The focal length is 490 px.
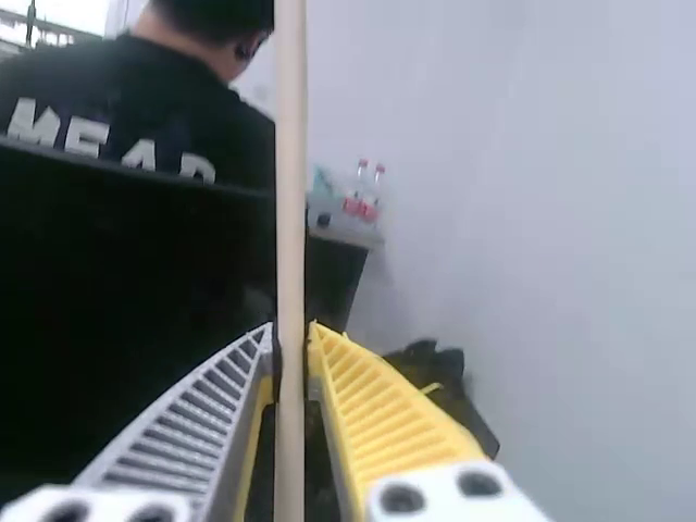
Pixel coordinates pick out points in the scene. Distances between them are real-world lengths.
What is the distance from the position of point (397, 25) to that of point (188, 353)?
4.035 ft

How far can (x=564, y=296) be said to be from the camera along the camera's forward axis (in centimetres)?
109.1

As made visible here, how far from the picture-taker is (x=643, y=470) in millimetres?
865

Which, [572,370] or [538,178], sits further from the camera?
[538,178]

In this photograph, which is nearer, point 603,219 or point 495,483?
point 495,483

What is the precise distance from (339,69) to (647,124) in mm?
853

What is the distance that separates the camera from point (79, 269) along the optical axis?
1.733ft

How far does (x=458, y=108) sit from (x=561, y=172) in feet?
1.29

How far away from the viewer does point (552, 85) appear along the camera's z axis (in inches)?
48.95

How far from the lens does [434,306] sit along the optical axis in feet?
4.81

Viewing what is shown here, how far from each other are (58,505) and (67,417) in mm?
586

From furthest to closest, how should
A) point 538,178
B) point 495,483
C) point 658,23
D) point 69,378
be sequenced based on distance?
point 538,178 → point 658,23 → point 69,378 → point 495,483

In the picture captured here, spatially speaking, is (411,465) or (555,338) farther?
(555,338)

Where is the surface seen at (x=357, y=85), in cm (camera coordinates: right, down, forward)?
(6.9, -50.8, 150.4)

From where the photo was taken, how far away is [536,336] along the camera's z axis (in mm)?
1135

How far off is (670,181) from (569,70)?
16.55 inches

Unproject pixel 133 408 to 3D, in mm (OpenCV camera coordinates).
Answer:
(-240, 186, 594)

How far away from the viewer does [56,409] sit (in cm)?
56.1

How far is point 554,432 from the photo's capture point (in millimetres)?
1039

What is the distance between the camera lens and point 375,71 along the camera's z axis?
1.49 meters

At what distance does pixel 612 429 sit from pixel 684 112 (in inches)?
23.80

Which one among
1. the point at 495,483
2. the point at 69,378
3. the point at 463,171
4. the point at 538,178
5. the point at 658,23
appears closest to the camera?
the point at 495,483

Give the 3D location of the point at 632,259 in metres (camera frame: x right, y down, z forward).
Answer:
(0.581, 0.013, 0.969)
